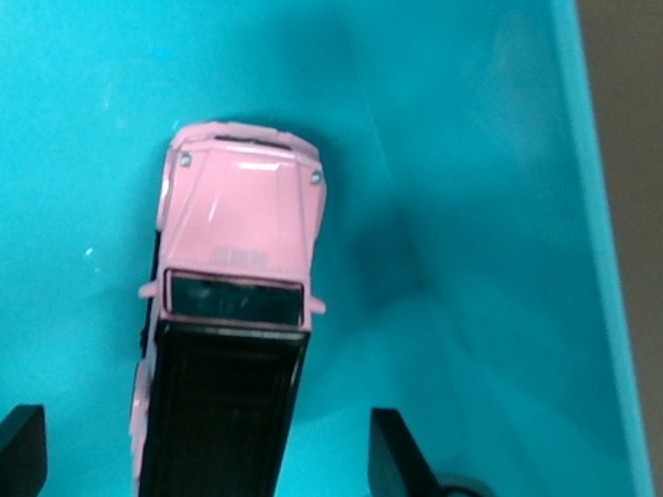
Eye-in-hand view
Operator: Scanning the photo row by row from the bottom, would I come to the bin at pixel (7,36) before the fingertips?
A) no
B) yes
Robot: A
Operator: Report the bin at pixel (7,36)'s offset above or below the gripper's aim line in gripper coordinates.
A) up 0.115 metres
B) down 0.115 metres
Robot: A
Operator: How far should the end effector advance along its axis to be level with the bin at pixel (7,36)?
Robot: 0.024 metres
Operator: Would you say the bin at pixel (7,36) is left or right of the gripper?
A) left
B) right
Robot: A
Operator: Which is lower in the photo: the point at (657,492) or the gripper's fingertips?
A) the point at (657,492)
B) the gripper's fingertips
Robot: A
